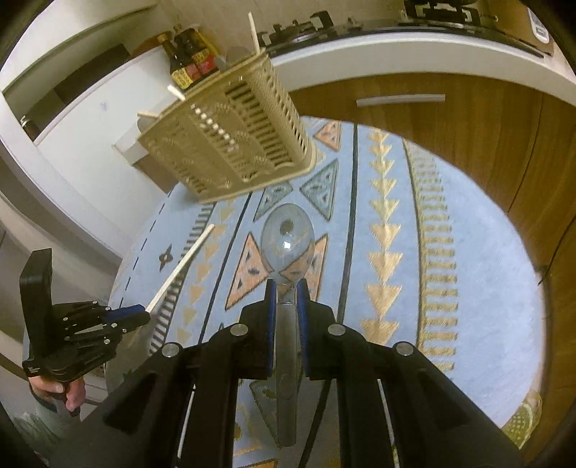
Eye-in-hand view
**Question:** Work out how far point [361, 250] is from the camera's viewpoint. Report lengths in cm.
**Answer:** 17.5 cm

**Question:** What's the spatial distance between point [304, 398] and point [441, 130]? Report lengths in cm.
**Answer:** 40.8 cm

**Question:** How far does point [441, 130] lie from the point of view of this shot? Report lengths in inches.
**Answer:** 10.7 in

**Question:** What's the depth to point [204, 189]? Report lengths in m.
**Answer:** 0.293 m

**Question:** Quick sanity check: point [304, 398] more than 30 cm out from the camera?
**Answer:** nope

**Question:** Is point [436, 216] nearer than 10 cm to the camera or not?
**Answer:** nope

